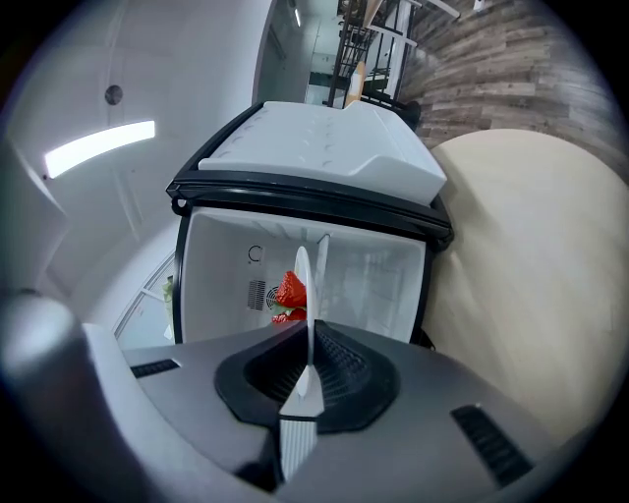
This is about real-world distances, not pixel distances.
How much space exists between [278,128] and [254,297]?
17.43 inches

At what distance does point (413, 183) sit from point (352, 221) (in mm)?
107

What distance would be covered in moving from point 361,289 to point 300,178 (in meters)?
0.368

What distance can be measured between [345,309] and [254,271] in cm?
29.7

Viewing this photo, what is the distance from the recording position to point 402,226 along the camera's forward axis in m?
0.205

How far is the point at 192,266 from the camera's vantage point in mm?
221

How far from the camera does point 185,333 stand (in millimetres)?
202

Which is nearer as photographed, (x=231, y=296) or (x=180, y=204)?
(x=180, y=204)

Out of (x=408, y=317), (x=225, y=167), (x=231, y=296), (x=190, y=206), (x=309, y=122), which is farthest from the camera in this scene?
(x=231, y=296)

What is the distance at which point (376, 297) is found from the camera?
36.2cm

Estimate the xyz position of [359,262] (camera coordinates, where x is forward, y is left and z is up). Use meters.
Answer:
(0.435, -0.135, -0.036)

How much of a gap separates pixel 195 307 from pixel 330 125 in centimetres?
48.6

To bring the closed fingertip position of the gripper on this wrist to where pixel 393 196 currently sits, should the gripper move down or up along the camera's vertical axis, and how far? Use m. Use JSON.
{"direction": "up", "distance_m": 0.129}

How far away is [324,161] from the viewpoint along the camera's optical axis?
0.219 m

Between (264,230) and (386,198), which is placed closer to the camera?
(386,198)

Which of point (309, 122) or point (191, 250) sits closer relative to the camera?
point (191, 250)

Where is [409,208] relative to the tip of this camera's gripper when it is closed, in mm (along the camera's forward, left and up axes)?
(79, -141, 113)

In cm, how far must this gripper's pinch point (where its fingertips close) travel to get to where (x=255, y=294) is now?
36.1

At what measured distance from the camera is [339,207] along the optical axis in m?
0.189

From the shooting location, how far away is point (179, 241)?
20.8 cm

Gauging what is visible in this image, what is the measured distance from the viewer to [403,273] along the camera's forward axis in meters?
0.275

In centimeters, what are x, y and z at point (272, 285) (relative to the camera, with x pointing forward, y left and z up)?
(41.9, 12.1, -10.1)

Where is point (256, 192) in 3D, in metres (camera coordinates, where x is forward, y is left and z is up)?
(0.176, 0.074, 0.075)

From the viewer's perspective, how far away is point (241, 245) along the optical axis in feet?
1.307

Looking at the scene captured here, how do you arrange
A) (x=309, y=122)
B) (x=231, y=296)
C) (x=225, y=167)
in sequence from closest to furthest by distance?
(x=225, y=167) → (x=309, y=122) → (x=231, y=296)

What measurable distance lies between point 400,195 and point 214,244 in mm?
350

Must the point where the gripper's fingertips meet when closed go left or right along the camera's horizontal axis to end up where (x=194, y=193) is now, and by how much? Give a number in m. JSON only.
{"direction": "left", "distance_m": 0.170}
